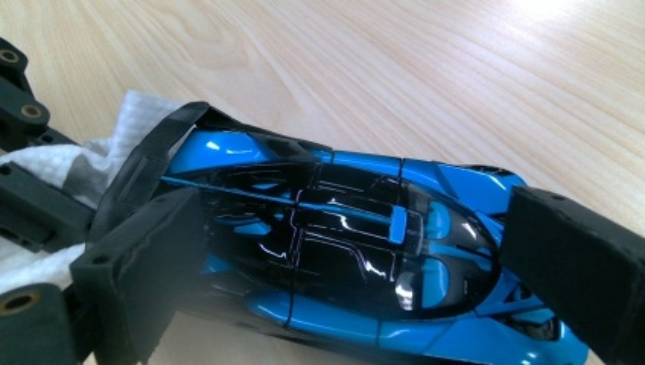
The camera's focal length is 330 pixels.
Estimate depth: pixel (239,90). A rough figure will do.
Estimated at 17 cm.

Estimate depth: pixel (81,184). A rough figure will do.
Estimated at 11 cm.

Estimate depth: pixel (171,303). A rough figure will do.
Estimated at 7 cm.

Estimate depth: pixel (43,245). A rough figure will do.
Estimated at 9 cm.

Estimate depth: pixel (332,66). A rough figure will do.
Estimated at 18 cm.

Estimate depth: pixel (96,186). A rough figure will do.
Estimated at 11 cm.

